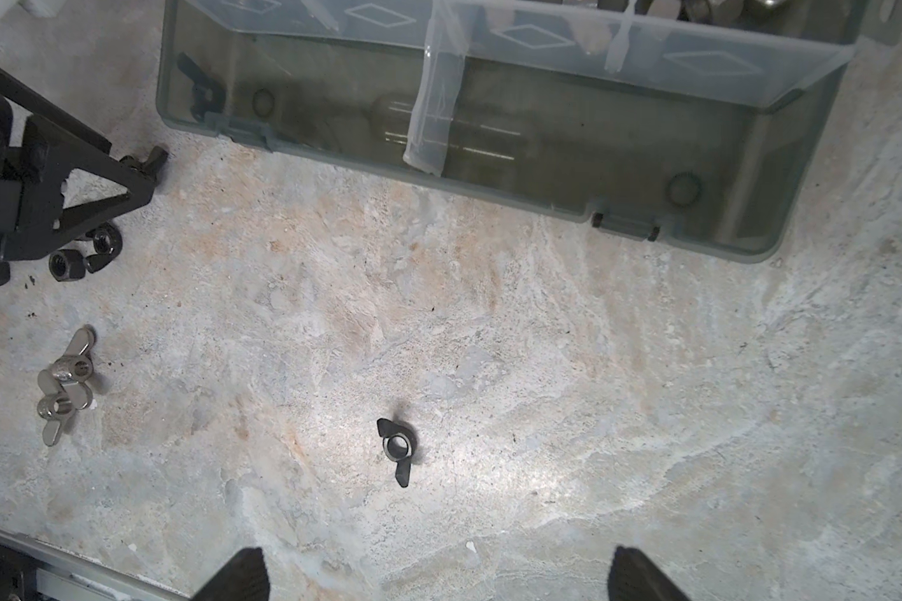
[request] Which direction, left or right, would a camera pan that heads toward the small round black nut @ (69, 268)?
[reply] left
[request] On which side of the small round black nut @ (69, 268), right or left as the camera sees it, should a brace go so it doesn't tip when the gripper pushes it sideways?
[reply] left
